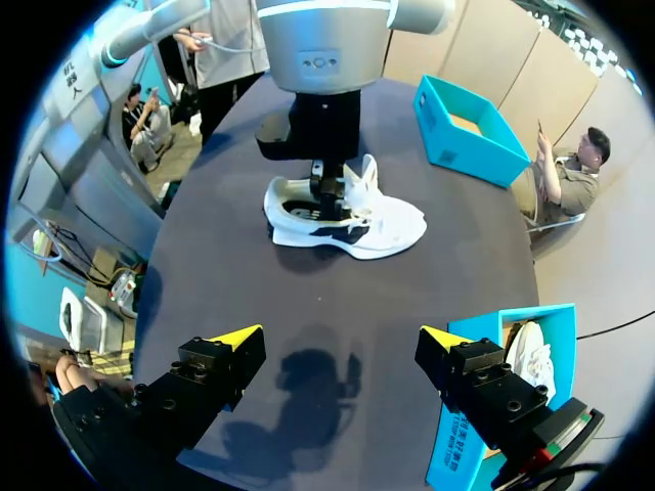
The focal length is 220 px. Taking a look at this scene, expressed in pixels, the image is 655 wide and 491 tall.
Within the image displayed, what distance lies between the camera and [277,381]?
0.30 metres

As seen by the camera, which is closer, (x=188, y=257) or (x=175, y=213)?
(x=188, y=257)

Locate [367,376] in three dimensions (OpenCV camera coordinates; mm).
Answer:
(43, 209, 314)

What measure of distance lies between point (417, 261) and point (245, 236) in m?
0.34

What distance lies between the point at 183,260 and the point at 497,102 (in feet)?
9.42

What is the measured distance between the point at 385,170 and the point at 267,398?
0.54 metres

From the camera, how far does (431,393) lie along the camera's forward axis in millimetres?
306

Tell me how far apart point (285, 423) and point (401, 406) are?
203mm

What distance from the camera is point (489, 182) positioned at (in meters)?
0.53

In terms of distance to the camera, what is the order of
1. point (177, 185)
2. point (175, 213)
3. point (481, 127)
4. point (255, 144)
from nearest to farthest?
point (175, 213) → point (255, 144) → point (481, 127) → point (177, 185)

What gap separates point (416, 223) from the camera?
0.37 meters

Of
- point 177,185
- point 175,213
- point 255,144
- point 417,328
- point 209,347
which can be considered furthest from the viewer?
point 177,185

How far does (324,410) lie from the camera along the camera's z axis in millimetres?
285

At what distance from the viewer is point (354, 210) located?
0.33m

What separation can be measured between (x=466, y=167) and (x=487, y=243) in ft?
0.73

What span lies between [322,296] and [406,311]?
5.96 inches

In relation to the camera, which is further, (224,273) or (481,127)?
(481,127)

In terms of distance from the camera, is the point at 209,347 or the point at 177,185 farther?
the point at 177,185

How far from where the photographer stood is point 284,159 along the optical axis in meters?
0.21

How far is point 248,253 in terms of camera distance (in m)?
0.38

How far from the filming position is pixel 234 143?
19.17 inches

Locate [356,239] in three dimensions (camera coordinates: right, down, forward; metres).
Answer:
(0.024, -0.019, 0.358)

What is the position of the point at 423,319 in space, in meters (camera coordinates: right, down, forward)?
(0.148, 0.124, 0.359)
